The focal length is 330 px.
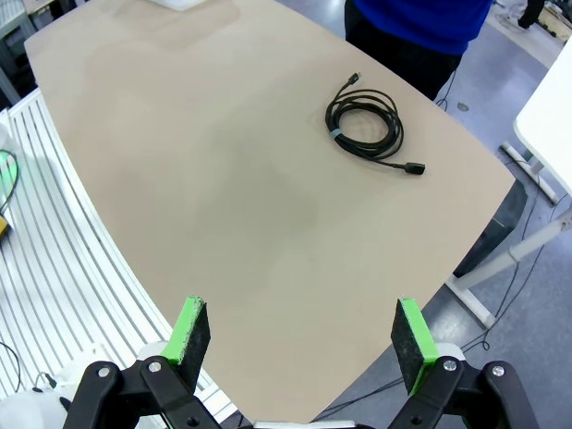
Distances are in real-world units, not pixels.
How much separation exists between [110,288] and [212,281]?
0.274 metres

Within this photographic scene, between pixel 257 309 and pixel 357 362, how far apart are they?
0.145m

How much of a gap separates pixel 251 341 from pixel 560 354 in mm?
1644

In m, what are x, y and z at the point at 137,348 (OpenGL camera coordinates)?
(-0.263, -0.233, -0.517)

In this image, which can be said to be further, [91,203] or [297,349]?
[91,203]

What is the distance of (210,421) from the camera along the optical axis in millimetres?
71

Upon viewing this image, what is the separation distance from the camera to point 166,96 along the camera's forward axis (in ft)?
1.864

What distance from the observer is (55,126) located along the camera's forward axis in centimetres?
54.3

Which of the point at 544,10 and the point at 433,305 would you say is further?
the point at 544,10

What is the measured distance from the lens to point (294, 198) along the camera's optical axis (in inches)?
19.01

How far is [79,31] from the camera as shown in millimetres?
690

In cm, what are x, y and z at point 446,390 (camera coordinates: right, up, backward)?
(4.5, -5.0, -7.8)

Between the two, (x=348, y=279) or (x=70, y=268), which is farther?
(x=70, y=268)

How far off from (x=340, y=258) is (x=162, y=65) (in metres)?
0.518

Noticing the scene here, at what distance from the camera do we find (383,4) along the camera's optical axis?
0.674m

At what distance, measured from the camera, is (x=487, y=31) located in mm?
2310

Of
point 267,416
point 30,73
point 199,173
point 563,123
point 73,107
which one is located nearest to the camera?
point 267,416

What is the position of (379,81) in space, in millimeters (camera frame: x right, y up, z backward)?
(180, 258, -599)

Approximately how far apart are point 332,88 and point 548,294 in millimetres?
1533

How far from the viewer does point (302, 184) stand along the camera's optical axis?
1.619 ft

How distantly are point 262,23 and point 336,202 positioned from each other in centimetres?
47.9

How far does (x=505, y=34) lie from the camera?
2.335 m

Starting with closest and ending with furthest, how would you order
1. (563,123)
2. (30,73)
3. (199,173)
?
(199,173)
(563,123)
(30,73)
